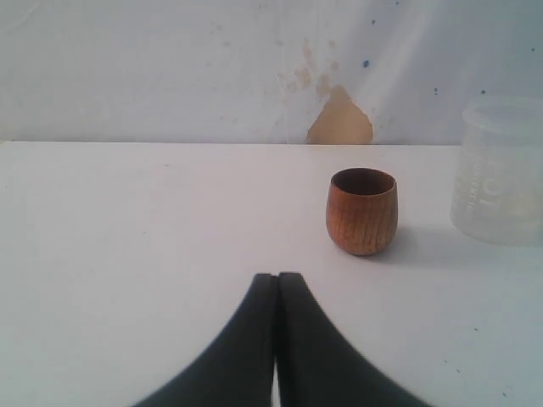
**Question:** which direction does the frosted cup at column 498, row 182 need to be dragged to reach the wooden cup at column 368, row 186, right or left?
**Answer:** left

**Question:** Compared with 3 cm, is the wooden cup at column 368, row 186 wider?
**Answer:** yes

